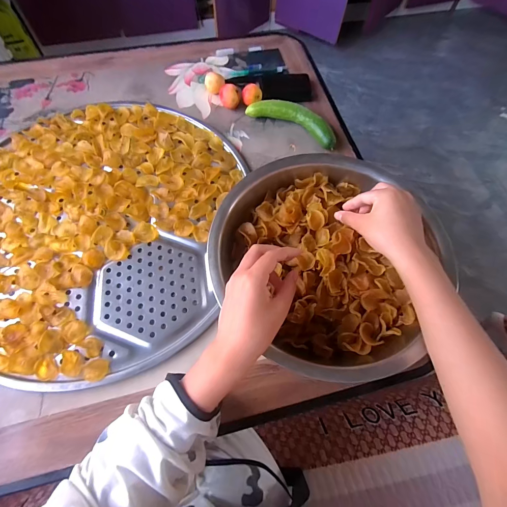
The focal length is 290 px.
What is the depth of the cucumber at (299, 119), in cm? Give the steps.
Edge pixels: (248, 105), (336, 143)
Actual size ~ 18.7 cm
Size in the image = sqrt((336 - 248)**2 + (143 - 105)**2) = 96 px
Depth = focal length * actual size / size in the image = 290 * 18.7 / 96 = 56.5 cm
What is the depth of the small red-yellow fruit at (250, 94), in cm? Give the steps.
Edge pixels: (248, 83), (248, 106)
Actual size ~ 4.5 cm
Size in the image = 106 - 83 = 23 px
Depth = focal length * actual size / size in the image = 290 * 4.5 / 23 = 56.7 cm
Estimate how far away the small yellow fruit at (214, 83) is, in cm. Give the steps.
Edge pixels: (214, 71), (214, 94)
Actual size ~ 4.7 cm
Size in the image = 94 - 71 = 23 px
Depth = focal length * actual size / size in the image = 290 * 4.7 / 23 = 59.3 cm
